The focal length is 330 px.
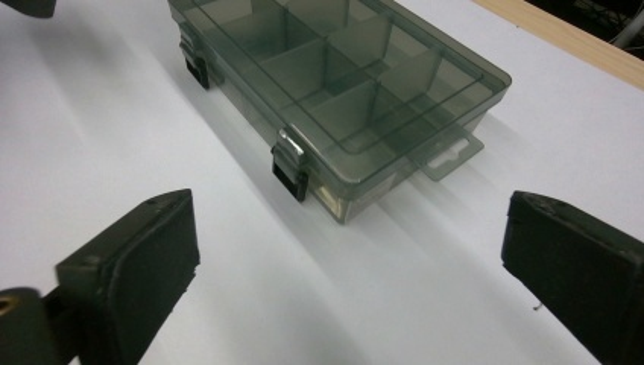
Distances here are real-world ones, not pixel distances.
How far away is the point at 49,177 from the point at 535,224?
0.797ft

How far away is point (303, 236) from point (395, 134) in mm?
74

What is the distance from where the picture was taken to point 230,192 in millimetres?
195

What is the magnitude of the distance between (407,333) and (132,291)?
0.437 feet

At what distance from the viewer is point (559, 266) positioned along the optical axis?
0.08 meters

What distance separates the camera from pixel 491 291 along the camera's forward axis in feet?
0.56

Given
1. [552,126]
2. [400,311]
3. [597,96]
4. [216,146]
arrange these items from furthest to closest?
[597,96], [552,126], [216,146], [400,311]

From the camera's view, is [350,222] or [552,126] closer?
[350,222]

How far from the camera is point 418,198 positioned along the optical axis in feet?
0.66

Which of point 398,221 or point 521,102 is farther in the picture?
point 521,102

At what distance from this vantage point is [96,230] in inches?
6.98

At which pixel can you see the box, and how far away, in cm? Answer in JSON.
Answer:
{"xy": [334, 84], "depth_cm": 23.2}

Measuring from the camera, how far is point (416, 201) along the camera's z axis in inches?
7.85

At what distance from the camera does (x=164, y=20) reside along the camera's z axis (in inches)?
11.35

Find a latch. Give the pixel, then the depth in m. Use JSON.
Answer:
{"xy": [290, 168], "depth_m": 0.174}

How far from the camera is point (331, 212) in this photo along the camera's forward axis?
18.6cm

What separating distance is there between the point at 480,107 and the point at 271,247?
0.471ft

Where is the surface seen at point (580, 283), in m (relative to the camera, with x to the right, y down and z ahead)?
(0.057, 0.022, 0.072)

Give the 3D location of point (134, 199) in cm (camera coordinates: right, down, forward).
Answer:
(-10.7, 1.0, 18.9)
